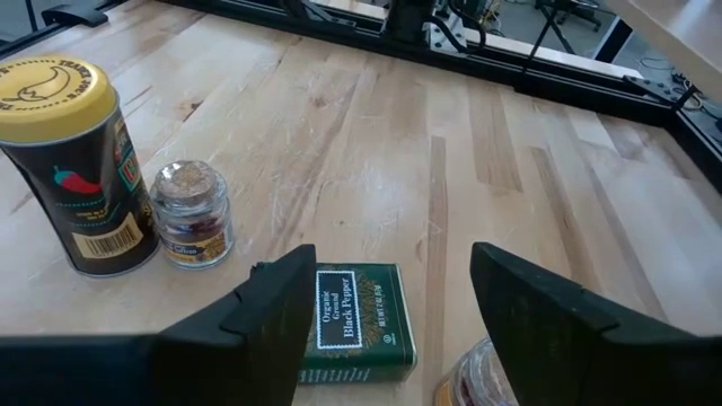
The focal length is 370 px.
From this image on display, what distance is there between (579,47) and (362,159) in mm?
3495

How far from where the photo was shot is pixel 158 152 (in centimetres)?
28.4

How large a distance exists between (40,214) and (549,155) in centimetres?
42.9

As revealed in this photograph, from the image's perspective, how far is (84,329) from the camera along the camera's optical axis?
0.185 m

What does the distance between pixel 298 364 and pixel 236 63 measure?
1.255ft

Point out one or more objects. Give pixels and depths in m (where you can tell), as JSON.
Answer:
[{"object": "small glass jar", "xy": [191, 214]}, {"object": "green pepper tin", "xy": [355, 321], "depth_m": 0.179}]

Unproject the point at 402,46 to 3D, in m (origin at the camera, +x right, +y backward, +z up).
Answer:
(0.054, -0.469, 0.198)

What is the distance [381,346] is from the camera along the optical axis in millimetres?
173

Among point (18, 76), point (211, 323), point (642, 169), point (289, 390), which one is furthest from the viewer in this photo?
point (642, 169)

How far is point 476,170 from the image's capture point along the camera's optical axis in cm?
33.8

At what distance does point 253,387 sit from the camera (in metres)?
0.062

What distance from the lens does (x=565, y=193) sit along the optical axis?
0.337 metres

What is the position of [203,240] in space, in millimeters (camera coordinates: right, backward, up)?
(-88, -205, -23)

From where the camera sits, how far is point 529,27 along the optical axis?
10.413 ft

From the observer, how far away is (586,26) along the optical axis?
351.9 centimetres

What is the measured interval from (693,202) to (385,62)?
0.363m

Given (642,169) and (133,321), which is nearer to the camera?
(133,321)

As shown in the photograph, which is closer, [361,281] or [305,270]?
[305,270]
